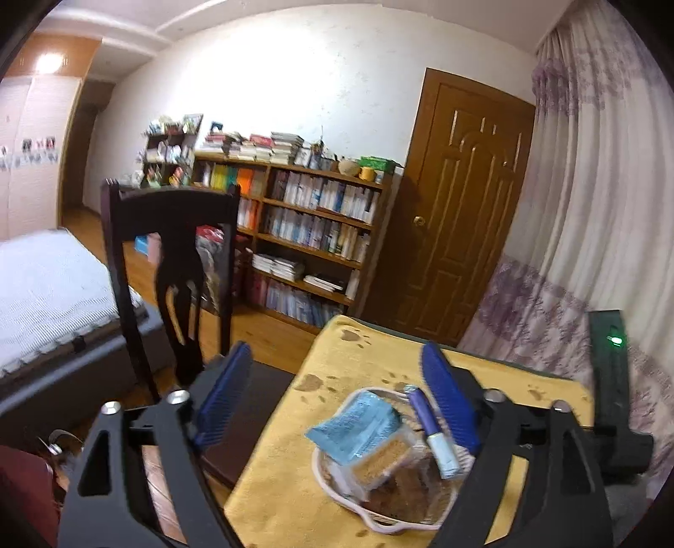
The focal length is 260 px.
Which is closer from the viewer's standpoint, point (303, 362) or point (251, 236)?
point (303, 362)

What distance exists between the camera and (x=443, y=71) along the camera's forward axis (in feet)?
4.21

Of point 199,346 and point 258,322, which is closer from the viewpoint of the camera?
point 199,346

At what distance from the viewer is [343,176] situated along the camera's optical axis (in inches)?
58.58

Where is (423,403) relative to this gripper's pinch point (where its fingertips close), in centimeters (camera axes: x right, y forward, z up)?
(8.9, 9.5, -9.2)

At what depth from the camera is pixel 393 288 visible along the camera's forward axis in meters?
1.80

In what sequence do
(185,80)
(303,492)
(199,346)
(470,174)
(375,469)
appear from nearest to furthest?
(375,469) → (303,492) → (199,346) → (470,174) → (185,80)

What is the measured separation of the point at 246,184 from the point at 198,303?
4.651ft

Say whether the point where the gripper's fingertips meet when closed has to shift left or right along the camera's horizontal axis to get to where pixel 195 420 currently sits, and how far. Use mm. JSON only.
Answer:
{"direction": "left", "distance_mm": 45}

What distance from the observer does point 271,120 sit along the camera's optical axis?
69.00 inches

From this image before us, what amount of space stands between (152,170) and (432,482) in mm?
3132

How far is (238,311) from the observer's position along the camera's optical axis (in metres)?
1.82

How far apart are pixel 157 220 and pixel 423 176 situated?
155.8 cm

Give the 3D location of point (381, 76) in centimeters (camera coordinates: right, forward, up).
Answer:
(34.4, 144.3, 143.8)

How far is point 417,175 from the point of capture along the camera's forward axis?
61.36 inches

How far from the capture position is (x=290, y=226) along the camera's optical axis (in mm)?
1739

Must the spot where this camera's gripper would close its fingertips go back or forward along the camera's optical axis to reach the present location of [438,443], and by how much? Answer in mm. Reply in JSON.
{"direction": "forward", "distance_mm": 55}

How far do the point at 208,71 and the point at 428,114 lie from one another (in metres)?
2.23

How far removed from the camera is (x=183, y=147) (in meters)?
2.04

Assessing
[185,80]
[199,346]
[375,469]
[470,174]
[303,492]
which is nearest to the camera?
[375,469]

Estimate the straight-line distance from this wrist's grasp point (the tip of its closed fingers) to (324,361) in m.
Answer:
0.29

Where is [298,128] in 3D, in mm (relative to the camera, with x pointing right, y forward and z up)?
(-269, 1710, 1108)

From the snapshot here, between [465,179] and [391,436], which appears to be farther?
[465,179]

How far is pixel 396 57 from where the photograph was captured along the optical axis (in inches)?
53.61

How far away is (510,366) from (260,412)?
660 mm

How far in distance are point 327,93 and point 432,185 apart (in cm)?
103.3

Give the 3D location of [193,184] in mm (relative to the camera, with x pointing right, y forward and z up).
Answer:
(-1206, 1883, 784)
